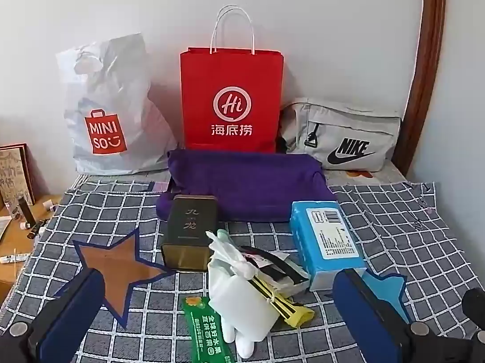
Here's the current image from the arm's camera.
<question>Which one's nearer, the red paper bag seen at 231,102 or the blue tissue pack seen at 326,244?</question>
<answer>Closer: the blue tissue pack</answer>
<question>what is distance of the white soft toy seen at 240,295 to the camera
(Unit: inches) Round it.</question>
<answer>Estimated at 12 inches.</answer>
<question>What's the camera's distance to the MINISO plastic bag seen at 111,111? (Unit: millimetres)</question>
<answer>About 503 millimetres.</answer>
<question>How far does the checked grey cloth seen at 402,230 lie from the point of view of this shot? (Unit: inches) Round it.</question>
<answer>The checked grey cloth seen at 402,230 sits about 19 inches away.</answer>
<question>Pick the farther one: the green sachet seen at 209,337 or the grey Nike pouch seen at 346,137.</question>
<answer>That would be the grey Nike pouch.</answer>
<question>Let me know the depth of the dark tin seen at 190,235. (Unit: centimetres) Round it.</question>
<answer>Looks like 40 centimetres.</answer>
